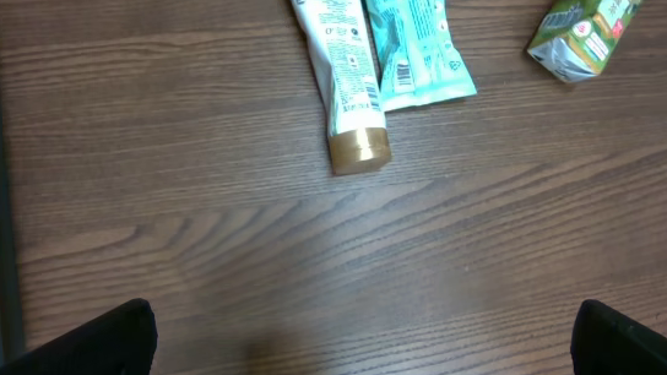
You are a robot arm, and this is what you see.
[request] What distance is there between the spot at pixel x=224, y=106 and the spot at pixel x=602, y=229, in m?
[reply] Around 0.361 meters
[request] The spot at pixel x=206, y=117 is how far from the spot at pixel x=417, y=178, in m?
[reply] Around 0.190 meters
[request] Using depth, how far is the spot at pixel x=472, y=53 from the spot at pixel x=158, y=37, in m?
[reply] Around 0.282 meters
[request] the camera and the spot at pixel x=472, y=53 less than 0.67 meters apart? Answer yes or no.
[reply] Yes
[request] What distance is the spot at pixel x=158, y=37 from the camera at, in m?
[reply] Around 0.351 meters
[request] How far into the scene is the spot at pixel x=224, y=106, counting from the camera, in m?
[reply] Around 0.348 meters
[request] what depth is the spot at pixel x=602, y=229 at
(in m)
[reply] Around 0.354 meters
